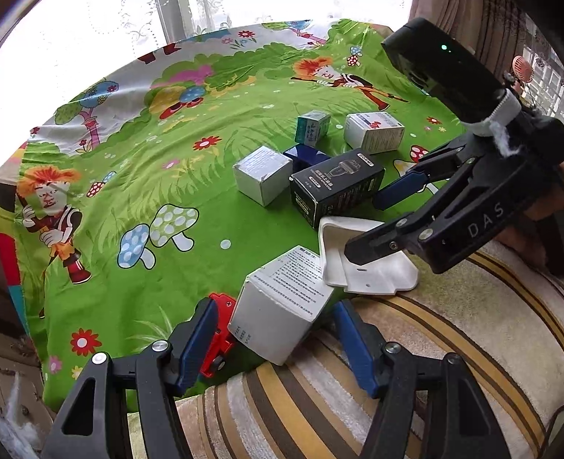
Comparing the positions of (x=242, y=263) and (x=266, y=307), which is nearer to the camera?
(x=266, y=307)

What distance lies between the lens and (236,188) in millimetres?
238

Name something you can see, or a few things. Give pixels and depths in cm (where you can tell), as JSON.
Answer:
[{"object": "red toy car", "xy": [221, 333]}, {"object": "white printed box", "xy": [283, 308], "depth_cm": 9.8}, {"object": "striped cushion", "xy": [469, 331]}, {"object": "green cartoon cloth", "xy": [133, 193], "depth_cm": 24.8}, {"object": "tray", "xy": [367, 267]}]

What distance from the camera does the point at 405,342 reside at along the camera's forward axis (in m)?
0.093

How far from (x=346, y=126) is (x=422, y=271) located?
20.3 cm

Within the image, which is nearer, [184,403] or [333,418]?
[333,418]

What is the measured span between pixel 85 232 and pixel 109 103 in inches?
12.46

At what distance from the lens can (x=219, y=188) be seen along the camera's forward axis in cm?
23.9

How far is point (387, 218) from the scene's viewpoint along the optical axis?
20.9cm

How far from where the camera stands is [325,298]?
112 mm

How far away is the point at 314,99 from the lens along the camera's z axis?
35.1cm

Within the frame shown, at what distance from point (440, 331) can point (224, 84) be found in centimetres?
52.4

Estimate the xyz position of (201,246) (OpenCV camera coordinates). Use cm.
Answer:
(-7.5, 1.5, 20.0)

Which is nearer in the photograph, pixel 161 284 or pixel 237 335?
pixel 237 335

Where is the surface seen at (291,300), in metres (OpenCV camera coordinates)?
(0.004, 0.033, 0.102)

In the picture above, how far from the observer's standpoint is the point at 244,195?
231 millimetres

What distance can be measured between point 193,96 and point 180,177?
10.07 inches

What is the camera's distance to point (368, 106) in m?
0.334
